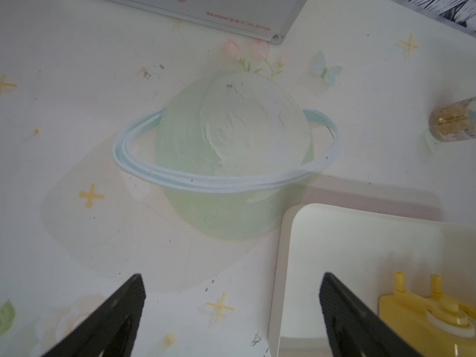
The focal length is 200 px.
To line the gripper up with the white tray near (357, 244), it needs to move 16.3 cm to the right.
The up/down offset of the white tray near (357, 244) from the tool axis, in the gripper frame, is 11.2 cm down.
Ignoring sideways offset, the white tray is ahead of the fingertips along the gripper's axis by 13.5 cm.
